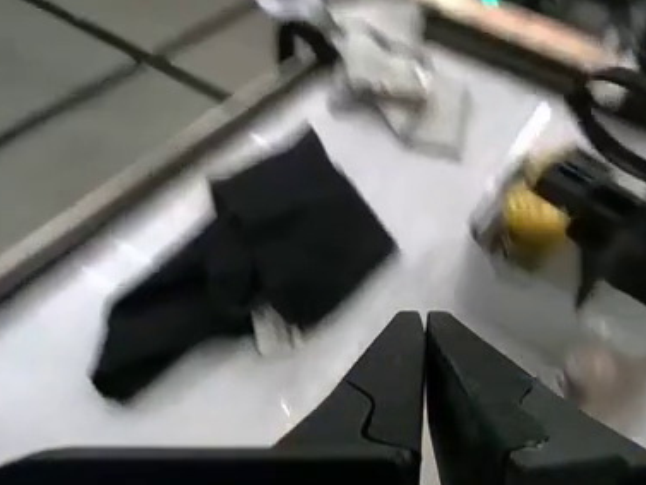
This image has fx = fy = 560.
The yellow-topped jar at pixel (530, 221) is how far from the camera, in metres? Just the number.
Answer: 0.402
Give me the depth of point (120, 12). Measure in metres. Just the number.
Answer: 2.575
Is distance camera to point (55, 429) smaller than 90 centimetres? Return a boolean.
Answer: true
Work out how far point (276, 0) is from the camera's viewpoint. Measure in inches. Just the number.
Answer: 107.1
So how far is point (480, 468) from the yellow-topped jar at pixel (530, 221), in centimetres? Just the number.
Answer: 36.4
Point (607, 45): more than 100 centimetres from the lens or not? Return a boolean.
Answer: false
